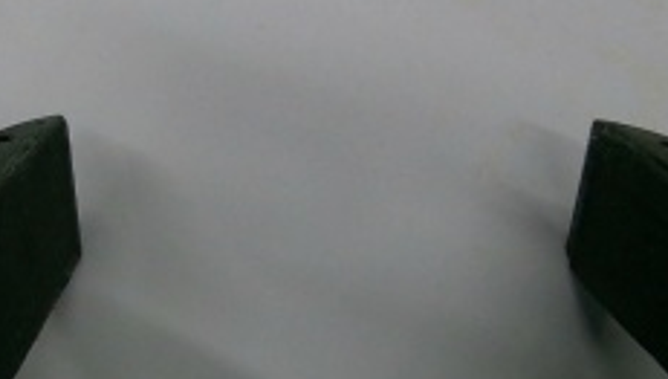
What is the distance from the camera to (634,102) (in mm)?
131

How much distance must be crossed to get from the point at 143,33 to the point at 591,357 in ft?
0.339

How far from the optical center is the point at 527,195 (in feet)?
0.404

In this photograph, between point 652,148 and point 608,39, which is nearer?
point 652,148

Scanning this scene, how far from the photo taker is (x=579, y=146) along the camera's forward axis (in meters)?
0.128

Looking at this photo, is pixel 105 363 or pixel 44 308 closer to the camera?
pixel 44 308

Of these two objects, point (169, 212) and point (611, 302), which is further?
point (169, 212)

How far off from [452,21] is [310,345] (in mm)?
72

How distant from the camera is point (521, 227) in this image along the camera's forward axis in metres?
0.121

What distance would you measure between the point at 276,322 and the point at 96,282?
1.28 inches

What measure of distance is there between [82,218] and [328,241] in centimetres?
4.5

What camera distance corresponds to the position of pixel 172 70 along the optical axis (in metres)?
0.124

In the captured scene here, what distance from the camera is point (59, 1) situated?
125 millimetres

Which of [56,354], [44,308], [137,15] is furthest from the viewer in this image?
[137,15]

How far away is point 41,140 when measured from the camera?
0.264ft

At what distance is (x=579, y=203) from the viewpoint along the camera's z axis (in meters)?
0.099

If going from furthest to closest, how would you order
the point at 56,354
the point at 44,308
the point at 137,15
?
the point at 137,15
the point at 56,354
the point at 44,308

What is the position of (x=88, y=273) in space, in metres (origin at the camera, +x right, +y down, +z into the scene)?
(-0.044, 0.015, 0.110)

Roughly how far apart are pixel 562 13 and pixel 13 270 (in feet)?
0.384

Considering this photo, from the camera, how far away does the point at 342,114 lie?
12.5cm

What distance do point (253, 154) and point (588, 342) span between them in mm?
68

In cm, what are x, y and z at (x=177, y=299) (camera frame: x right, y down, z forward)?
(-2.8, 1.9, 11.0)

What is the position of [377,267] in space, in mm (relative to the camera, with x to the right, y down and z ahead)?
(7, 14, 116)
